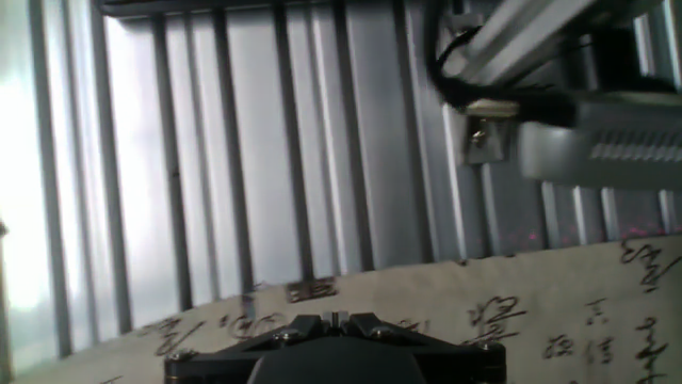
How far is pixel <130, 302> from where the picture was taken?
31.9 centimeters
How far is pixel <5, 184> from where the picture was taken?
31.8 centimeters
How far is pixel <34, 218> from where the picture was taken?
31.9 centimeters
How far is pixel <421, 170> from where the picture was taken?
32.8 centimeters
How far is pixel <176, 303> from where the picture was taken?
31.8 centimeters
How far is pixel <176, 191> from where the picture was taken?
32.3 centimeters
